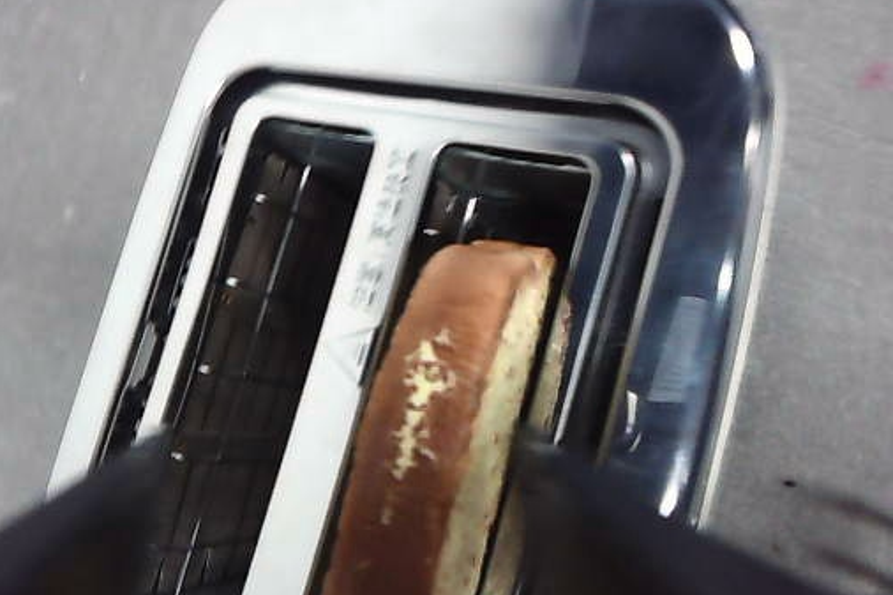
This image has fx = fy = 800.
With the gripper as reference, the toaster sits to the right.
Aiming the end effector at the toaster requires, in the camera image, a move up.
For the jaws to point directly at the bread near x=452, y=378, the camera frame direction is up.
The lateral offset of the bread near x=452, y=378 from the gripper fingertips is 0.02 metres right.
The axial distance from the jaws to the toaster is 0.08 metres.
